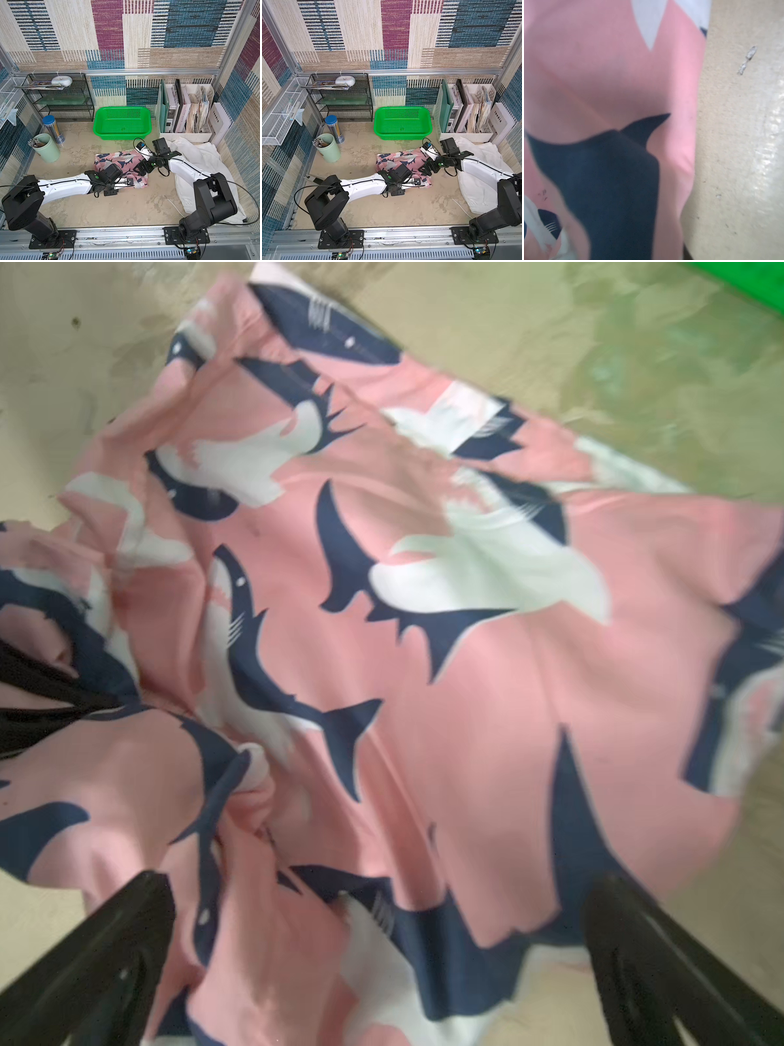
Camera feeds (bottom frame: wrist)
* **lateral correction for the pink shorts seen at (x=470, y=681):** right
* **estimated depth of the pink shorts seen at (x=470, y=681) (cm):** 17.1
